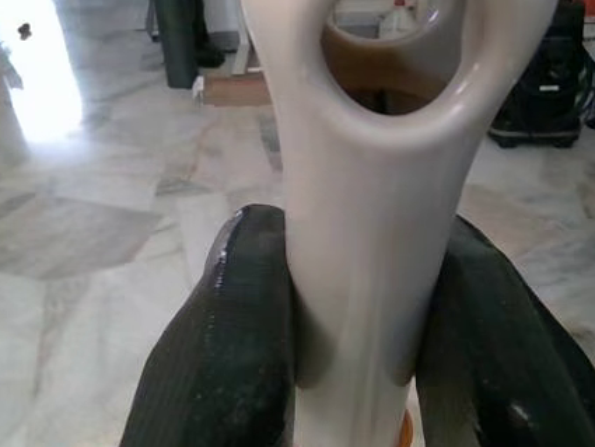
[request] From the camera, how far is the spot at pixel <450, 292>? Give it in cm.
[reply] around 7.8 centimeters
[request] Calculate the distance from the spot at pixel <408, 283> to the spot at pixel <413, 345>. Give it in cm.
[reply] around 1.7 centimeters
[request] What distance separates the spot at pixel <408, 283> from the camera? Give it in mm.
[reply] around 73 millimeters
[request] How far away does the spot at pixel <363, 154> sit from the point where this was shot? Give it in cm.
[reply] around 6.0 centimeters
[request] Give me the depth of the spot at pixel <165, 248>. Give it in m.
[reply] around 1.367 meters
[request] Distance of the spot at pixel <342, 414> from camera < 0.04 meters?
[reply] no
